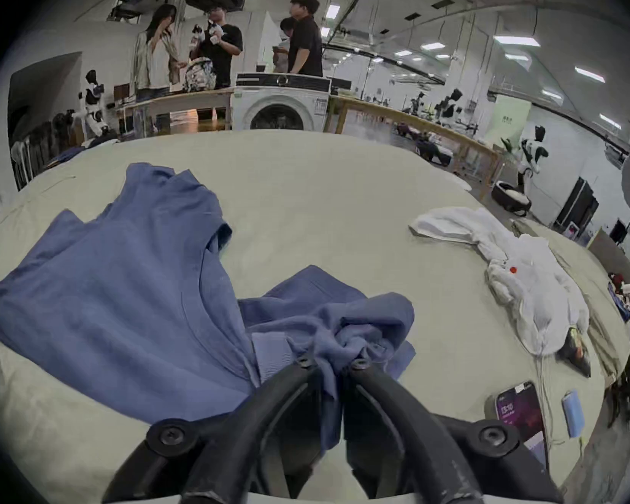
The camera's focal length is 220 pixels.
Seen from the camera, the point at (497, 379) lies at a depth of 0.15 m.
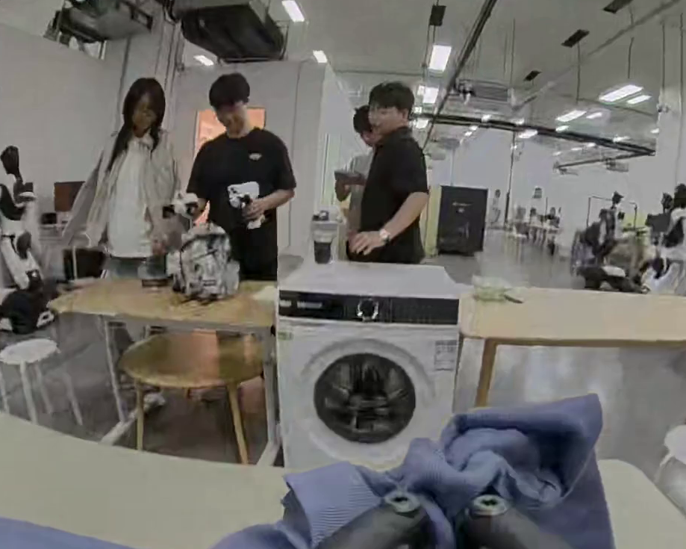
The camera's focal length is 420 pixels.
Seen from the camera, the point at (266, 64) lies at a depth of 5.97 m.
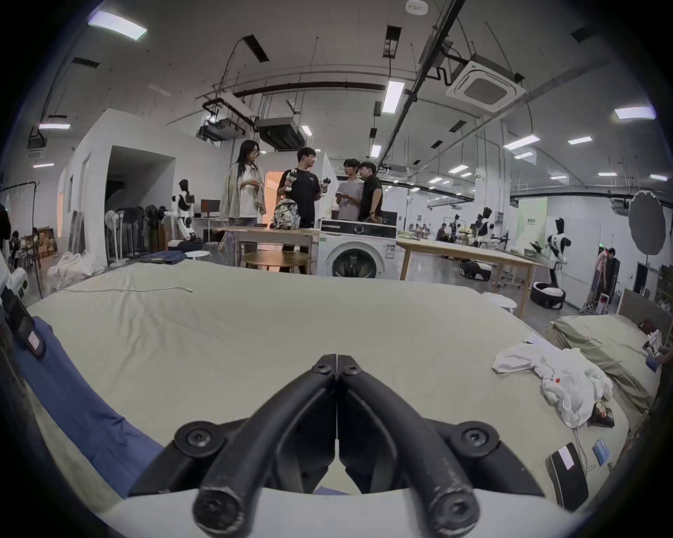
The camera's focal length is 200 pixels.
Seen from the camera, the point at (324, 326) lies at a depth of 0.53 m.
